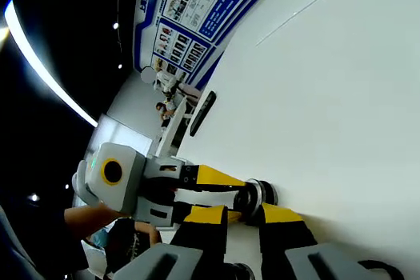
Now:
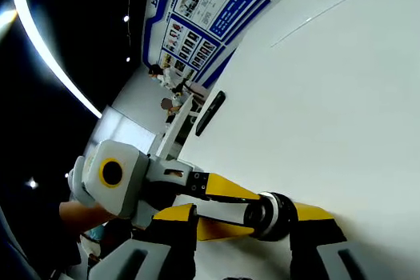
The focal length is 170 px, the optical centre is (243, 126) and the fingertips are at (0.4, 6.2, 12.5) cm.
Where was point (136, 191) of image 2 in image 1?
[135, 188]
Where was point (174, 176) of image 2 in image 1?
[168, 171]
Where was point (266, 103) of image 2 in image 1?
[253, 99]
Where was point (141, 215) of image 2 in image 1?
[141, 210]
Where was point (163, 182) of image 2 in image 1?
[159, 177]
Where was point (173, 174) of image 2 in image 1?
[167, 169]
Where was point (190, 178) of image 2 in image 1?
[182, 172]
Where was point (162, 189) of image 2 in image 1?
[159, 185]
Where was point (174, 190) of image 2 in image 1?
[170, 183]
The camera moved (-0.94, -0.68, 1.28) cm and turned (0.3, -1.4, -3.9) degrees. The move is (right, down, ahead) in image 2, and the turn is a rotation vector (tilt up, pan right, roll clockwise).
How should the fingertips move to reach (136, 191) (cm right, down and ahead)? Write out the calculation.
In image 1: (135, 188)
Lens distortion: too large to triangulate
Depth by eye: about 14.0 cm
Right of the camera: about -11.0 cm
Down from the camera: about 6.7 cm
From the fingertips = (right, down, depth) - fingertips = (-11.0, 6.7, 14.0) - (0.4, 6.2, 12.5) = (-11.4, 0.5, 1.5) cm
Is that point where the fingertips would close? no
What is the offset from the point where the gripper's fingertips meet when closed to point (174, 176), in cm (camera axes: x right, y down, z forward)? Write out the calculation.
In image 1: (168, 171)
Lens distortion: too large to triangulate
Depth by eye: about 15.1 cm
Right of the camera: about -6.8 cm
Down from the camera: about 4.9 cm
From the fingertips = (right, down, depth) - fingertips = (-6.8, 4.9, 15.1) - (0.4, 6.2, 12.5) = (-7.2, -1.3, 2.6) cm
Is that point where the fingertips would close? no
